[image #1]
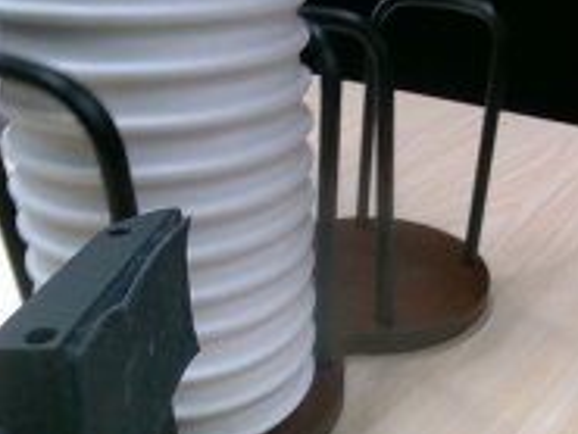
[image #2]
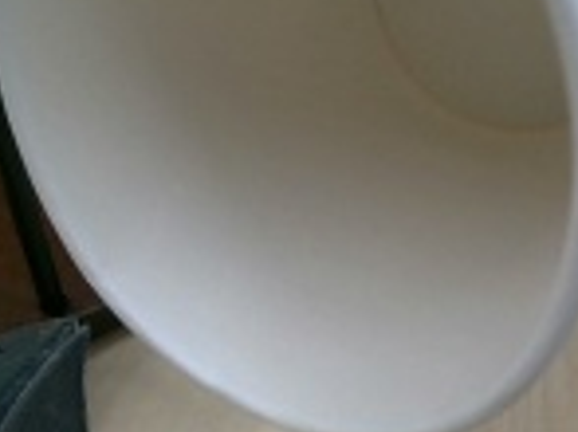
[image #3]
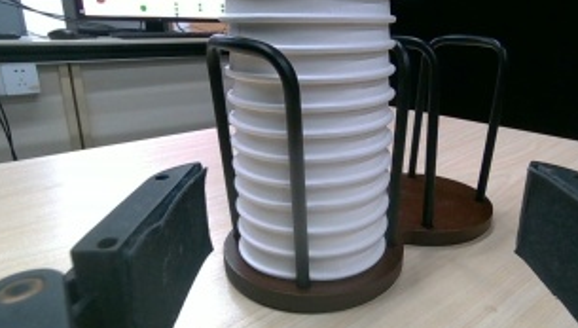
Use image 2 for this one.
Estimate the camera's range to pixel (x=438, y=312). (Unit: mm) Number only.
129
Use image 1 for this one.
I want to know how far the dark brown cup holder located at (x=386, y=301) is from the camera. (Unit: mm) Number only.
265
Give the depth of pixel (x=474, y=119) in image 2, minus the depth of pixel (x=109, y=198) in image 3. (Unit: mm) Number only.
-174
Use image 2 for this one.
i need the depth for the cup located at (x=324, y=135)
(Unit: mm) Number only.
159
